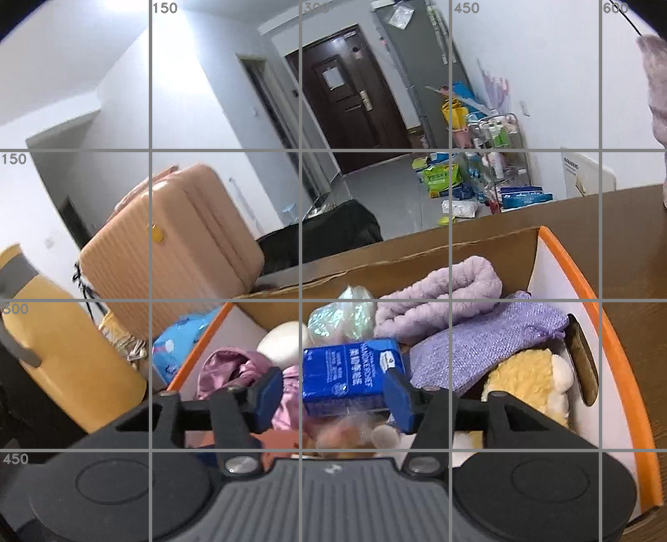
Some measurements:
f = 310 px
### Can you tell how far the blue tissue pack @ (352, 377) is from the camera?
21.2 centimetres

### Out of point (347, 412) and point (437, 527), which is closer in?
Point (437, 527)

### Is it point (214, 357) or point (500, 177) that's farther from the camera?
Point (500, 177)

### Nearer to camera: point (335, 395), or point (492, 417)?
Point (492, 417)

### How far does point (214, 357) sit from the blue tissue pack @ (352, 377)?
12.6 centimetres

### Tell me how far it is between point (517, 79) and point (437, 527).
173.9 centimetres

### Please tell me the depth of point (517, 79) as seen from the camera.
102.9 centimetres

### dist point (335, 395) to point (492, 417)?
13.9 centimetres

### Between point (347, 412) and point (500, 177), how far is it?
184.2 centimetres

